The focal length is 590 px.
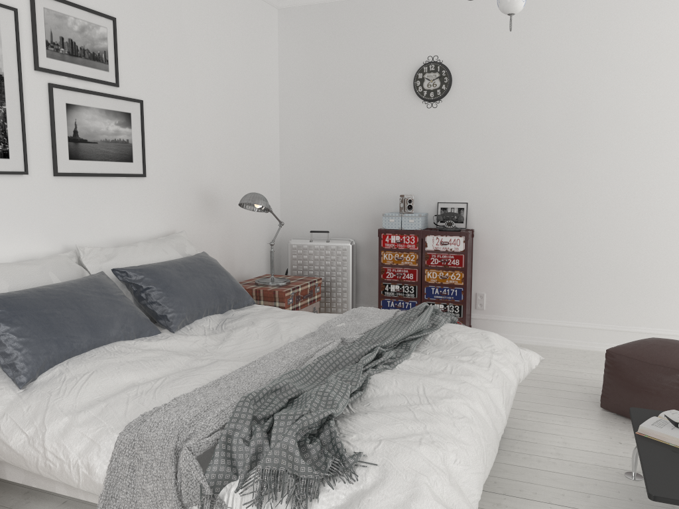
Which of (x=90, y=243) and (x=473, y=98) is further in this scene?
(x=473, y=98)

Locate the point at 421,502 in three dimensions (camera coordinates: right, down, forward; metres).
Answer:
(0.22, 0.67, 1.60)

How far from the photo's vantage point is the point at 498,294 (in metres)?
4.90

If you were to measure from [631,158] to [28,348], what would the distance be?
13.6 ft

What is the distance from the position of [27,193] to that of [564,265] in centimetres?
380

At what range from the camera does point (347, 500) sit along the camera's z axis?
65.5 inches

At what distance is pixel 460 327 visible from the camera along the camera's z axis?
3236 millimetres

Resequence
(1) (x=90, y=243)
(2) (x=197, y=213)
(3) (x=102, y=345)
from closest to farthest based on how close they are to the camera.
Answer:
1. (3) (x=102, y=345)
2. (1) (x=90, y=243)
3. (2) (x=197, y=213)

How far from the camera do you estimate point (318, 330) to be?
2994 mm

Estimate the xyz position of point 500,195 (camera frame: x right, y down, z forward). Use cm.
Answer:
(132, -48, 480)

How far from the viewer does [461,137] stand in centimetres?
487

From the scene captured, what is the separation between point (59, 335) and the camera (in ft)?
7.94

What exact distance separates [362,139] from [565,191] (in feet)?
5.76

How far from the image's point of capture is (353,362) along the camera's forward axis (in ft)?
8.16

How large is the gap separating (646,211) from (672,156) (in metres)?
0.43

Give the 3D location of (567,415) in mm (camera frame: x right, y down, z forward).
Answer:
(1304, 920, 3366)

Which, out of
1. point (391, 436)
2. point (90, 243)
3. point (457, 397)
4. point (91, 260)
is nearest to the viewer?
point (391, 436)

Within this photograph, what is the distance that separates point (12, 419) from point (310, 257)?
10.6 feet

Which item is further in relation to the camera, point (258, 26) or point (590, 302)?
point (258, 26)

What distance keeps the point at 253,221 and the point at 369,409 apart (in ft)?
10.6

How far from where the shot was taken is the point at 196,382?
7.51ft

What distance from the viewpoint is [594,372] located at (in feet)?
13.5
